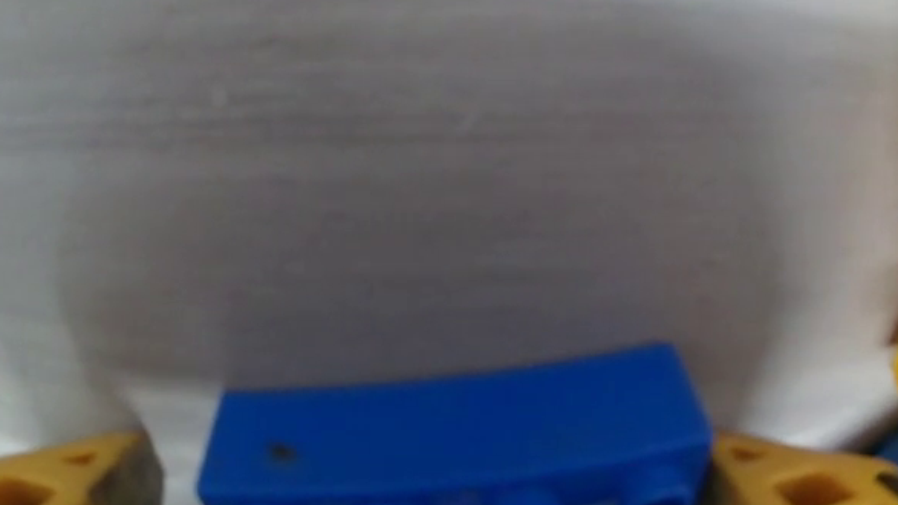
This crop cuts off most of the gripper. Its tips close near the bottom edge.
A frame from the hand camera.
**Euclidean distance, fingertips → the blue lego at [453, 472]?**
2.8 cm

